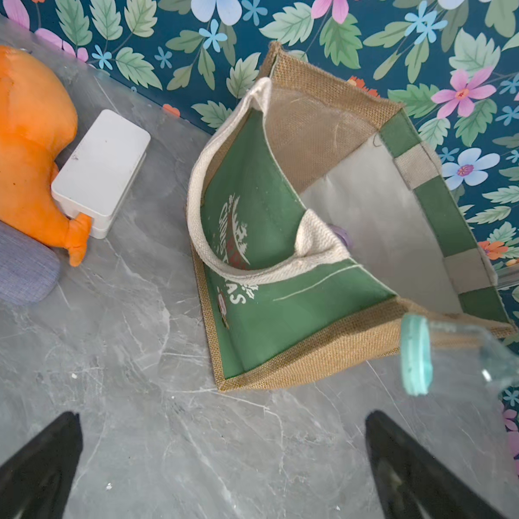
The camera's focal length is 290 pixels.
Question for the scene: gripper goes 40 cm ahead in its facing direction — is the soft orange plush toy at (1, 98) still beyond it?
No.

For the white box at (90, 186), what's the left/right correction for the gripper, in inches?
For the white box at (90, 186): 6.1 in left.

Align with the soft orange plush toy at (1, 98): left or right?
Pretty sure it's left.

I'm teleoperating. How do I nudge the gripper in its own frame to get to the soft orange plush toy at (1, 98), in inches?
Move the gripper 8.6 in left, 3.7 in up and 10.0 in forward.

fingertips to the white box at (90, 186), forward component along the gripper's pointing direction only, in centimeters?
26.4 cm from the fingertips.

